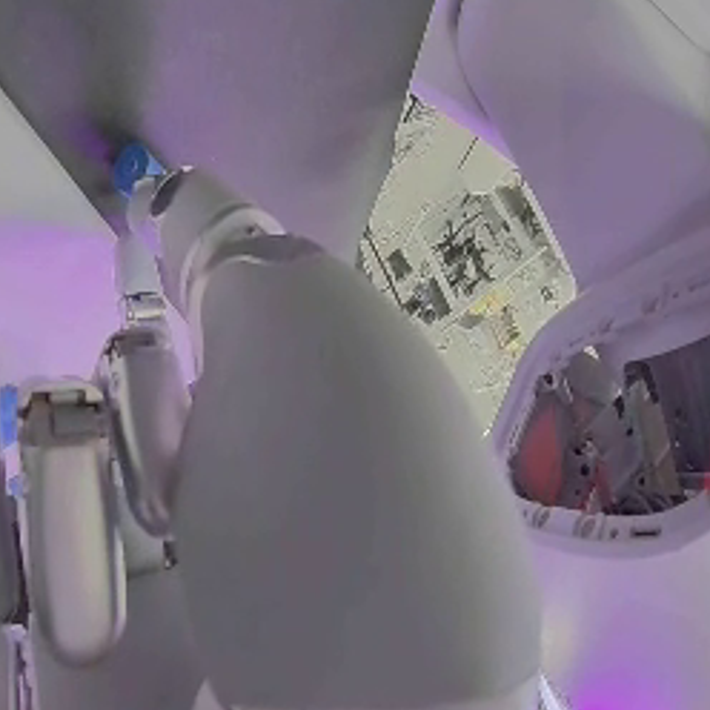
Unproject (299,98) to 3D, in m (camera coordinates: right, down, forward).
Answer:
(-0.017, -0.078, 0.134)

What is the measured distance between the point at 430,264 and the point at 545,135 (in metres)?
2.787

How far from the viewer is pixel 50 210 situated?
90 millimetres

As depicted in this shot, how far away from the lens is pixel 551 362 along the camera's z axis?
0.764 feet

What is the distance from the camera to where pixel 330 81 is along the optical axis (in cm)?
13.7

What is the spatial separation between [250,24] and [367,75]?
6.8 cm

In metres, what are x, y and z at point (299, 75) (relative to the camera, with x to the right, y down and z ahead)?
(-0.016, -0.080, 0.124)

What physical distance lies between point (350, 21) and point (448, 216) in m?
2.907

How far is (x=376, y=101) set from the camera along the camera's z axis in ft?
0.550

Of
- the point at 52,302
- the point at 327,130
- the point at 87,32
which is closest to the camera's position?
the point at 87,32

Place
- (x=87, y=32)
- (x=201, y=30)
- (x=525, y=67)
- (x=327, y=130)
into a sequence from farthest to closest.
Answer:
(x=525, y=67) → (x=327, y=130) → (x=201, y=30) → (x=87, y=32)

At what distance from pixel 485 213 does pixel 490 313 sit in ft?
2.019

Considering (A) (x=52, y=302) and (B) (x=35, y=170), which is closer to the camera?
(B) (x=35, y=170)

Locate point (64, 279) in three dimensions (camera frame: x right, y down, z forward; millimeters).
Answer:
(-110, -24, 118)

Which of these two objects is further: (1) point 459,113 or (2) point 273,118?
(1) point 459,113

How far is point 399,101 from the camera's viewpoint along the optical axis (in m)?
0.186

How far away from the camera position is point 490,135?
0.265 meters

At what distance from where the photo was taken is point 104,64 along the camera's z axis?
0.232 feet

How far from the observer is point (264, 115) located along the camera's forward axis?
12.9cm

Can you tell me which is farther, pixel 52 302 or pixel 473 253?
pixel 473 253

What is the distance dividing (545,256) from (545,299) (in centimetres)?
26.0

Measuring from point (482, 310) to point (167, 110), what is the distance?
10.306 ft

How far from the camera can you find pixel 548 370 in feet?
0.766
